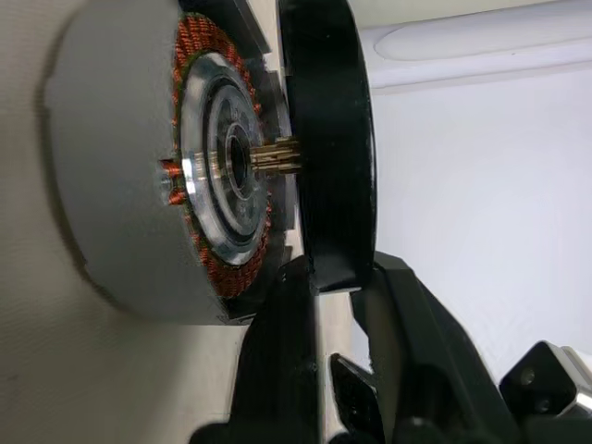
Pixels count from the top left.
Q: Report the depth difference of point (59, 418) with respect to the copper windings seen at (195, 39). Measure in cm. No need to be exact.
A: -2 cm
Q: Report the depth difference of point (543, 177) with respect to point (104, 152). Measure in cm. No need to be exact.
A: 73 cm
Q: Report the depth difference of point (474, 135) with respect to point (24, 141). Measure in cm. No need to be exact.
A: 79 cm
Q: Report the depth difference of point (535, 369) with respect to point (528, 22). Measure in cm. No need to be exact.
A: -66 cm
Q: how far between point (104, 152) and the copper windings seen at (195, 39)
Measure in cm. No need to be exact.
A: 4 cm
